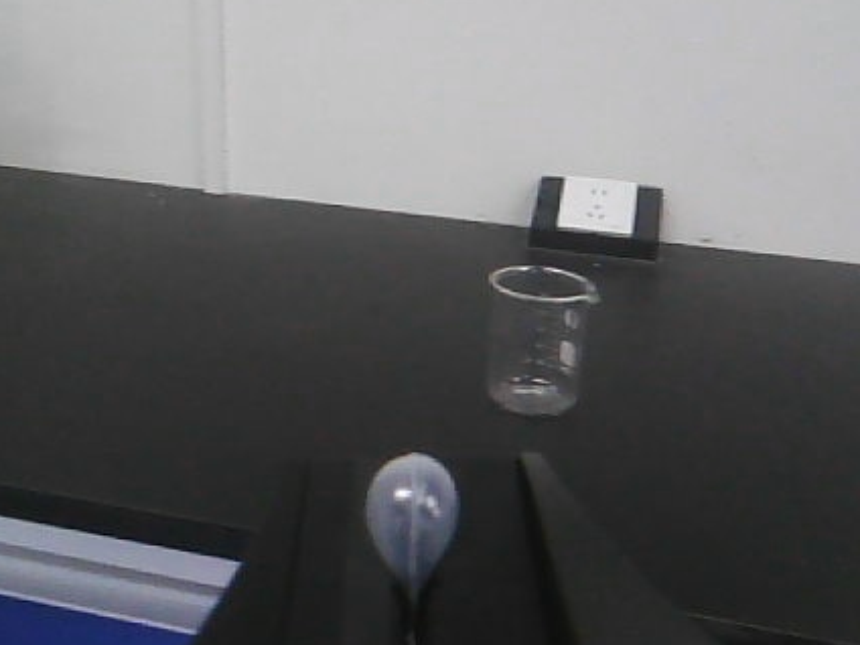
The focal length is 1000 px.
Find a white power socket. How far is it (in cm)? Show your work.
Pixel: (599, 205)
Opposite edges: (560, 202), (635, 210)
Size in pixels = sqrt((635 - 560)**2 + (210 - 202)**2) = 75 px
Actual size ~ 8.7 cm
Depth = focal length * actual size / size in pixels = 1000 * 8.7 / 75 = 116.0 cm
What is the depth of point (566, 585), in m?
0.090
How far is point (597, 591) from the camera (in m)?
0.089
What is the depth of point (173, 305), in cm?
93.9
